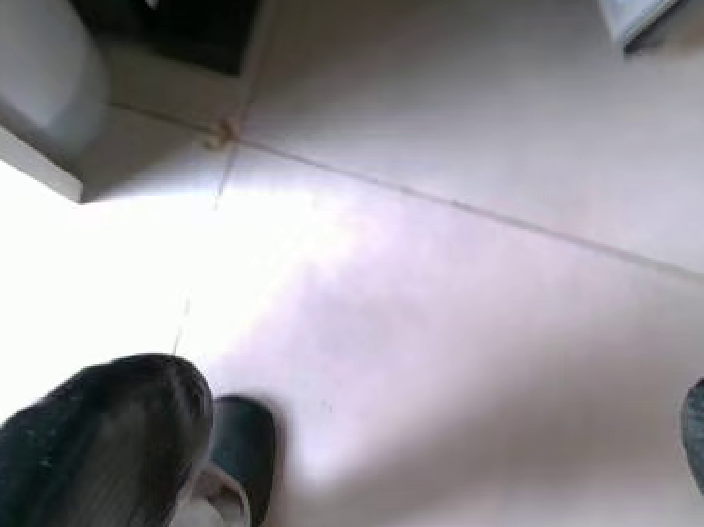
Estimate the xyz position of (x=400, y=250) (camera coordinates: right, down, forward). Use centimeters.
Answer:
(4.1, -0.9, 64.9)

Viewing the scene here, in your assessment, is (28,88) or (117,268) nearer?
(28,88)

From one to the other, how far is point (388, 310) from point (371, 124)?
155 mm

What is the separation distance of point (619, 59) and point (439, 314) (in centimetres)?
27.1

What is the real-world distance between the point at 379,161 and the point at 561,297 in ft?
0.623

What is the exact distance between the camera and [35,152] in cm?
54.3

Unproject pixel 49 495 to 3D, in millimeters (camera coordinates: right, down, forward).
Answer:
(-25, 19, 64)

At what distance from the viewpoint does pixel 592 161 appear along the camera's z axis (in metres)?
0.664

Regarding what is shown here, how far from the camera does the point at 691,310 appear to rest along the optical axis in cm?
65.8

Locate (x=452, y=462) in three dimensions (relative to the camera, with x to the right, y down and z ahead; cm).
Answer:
(8.3, 16.4, 63.2)

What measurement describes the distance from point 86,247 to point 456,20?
360 mm

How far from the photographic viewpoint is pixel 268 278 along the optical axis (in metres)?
0.643

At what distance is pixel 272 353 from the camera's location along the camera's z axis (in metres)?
0.639

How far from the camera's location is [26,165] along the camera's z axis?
53.3 cm

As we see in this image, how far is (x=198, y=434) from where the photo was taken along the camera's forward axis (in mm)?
102

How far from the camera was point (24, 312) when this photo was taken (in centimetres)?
63.7

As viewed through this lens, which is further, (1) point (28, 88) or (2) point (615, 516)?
(2) point (615, 516)

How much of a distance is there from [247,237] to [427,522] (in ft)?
0.905

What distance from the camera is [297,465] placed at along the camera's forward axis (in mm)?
632

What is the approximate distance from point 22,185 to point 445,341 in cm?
36.4

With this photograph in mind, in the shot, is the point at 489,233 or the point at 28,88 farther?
the point at 489,233
